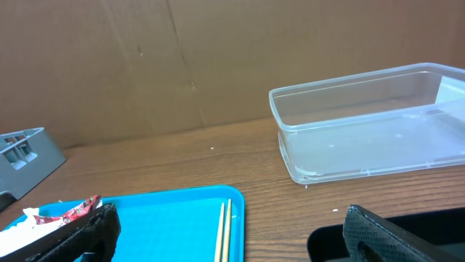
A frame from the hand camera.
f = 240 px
**to reach the chopstick at (221, 242) the gripper should move how much each direction in its frame
Measure in m. Answer in a sentence.**
The fingertips need to go 0.012 meters to the left, 0.184 meters down and 0.142 meters forward.

